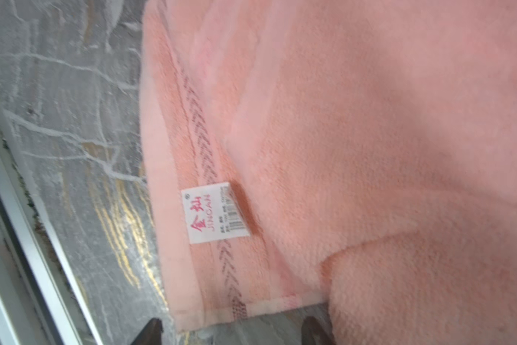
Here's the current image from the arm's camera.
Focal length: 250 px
Up or down in the image: which way must the pink towel at (393, 125) move to reach the white label?
Answer:
down
If the gripper moves 10 centimeters forward, will its fingertips overshoot the pink towel at (393, 125)?
Answer:
yes
Would a leftward move of the gripper carry it away from the pink towel at (393, 125)?
Answer:
yes
left or right: which way does the pink towel at (393, 125) go to reach the white label?
Answer:
left
